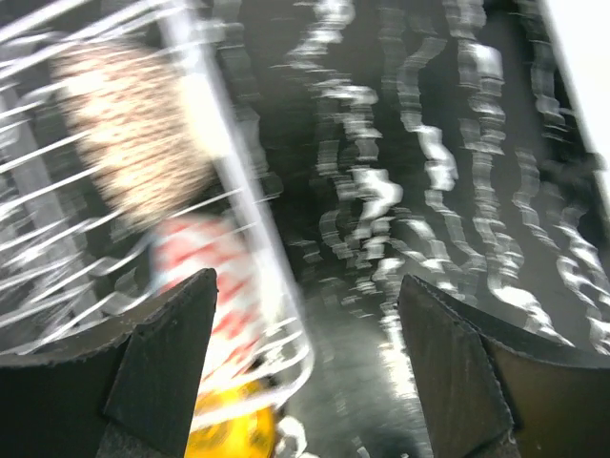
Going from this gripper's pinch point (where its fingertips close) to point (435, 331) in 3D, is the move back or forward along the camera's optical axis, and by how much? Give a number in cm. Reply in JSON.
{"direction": "back", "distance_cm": 4.3}

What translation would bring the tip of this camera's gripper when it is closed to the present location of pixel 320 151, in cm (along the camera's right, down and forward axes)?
(1.2, -8.7, 15.8)

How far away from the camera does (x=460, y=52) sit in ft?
0.952

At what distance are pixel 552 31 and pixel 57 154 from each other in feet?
1.353

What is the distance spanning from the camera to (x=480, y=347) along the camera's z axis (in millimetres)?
78

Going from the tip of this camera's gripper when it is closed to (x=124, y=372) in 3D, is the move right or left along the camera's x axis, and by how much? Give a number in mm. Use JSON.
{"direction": "left", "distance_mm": 37}

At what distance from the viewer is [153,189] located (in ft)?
1.068

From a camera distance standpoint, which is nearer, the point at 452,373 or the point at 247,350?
the point at 452,373

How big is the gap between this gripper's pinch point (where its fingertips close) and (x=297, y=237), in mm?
166

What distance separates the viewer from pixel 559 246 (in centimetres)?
29.2

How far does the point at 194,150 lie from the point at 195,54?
80 mm

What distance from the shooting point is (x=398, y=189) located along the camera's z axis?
30.3 cm

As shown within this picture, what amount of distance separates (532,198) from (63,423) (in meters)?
0.322

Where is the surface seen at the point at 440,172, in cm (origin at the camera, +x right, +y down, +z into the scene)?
(10.6, -4.9, 29.8)

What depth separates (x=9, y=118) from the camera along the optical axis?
0.335 metres

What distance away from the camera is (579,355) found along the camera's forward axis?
6.9 cm

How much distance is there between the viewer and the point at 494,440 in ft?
0.240

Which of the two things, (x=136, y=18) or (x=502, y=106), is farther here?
(x=136, y=18)

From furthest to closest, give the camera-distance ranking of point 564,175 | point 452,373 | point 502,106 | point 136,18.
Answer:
1. point 136,18
2. point 502,106
3. point 564,175
4. point 452,373

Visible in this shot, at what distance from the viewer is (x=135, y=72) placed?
32.0 cm

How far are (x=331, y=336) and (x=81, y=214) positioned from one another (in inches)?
9.77

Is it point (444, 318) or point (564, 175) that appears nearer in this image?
point (444, 318)

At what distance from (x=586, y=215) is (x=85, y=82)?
0.432 meters

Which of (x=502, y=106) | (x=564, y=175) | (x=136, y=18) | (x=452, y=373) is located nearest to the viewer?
(x=452, y=373)

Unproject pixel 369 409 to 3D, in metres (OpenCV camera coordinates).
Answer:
(0.052, 0.152, 0.319)

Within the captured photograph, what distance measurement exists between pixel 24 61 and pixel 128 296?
0.751 feet

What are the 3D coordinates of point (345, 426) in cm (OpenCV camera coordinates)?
(3.2, 16.7, 32.2)
